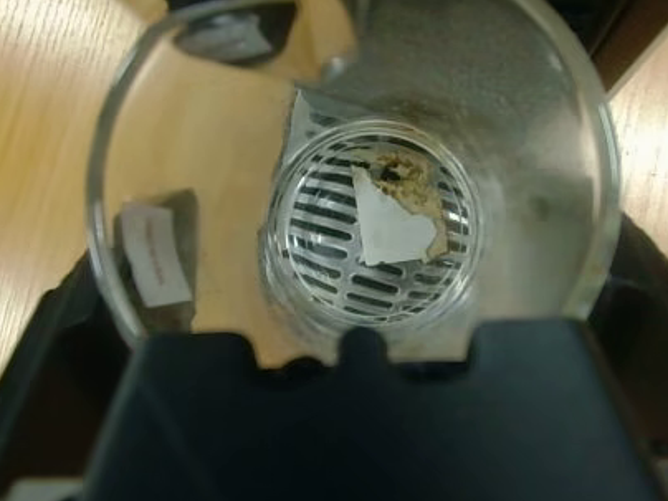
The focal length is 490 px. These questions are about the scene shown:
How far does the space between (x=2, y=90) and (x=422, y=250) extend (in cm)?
19.0

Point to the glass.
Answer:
[356,47]

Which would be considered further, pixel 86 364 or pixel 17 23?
pixel 17 23

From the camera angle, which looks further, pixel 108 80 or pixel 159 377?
pixel 108 80

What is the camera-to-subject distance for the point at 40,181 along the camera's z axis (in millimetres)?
203

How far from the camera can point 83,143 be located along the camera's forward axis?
0.199 metres

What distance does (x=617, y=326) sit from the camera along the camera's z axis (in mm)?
88

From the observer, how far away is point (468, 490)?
4.4 centimetres

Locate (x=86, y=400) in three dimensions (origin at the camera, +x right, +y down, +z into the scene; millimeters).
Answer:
(-41, 25, 86)

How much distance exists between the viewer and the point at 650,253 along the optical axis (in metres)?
0.082

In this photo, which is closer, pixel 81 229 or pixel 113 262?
pixel 113 262

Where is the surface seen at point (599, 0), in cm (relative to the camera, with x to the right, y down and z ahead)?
(4.2, -3.9, 7.3)

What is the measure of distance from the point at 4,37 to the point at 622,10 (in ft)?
0.777

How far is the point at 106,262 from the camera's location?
86mm

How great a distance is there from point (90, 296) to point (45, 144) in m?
0.148

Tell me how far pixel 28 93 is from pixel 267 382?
209mm

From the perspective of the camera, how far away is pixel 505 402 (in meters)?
0.049

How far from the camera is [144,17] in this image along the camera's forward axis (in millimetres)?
198
